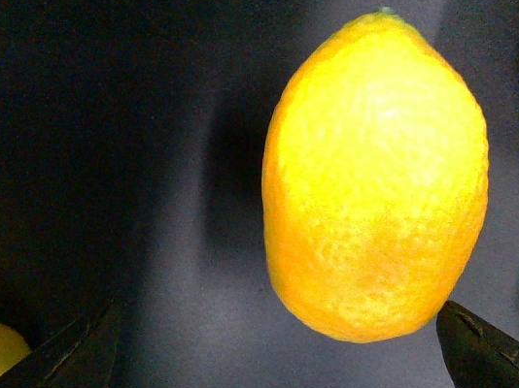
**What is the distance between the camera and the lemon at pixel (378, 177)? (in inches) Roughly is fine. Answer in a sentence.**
Measured from the camera, the lemon at pixel (378, 177) is 3 in away.

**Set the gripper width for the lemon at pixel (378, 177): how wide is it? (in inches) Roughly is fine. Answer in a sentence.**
To fit around the lemon at pixel (378, 177), the fingers should spread 2 in.

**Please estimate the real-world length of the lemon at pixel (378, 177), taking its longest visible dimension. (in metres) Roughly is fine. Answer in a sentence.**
The physical length of the lemon at pixel (378, 177) comes to roughly 0.08 m.

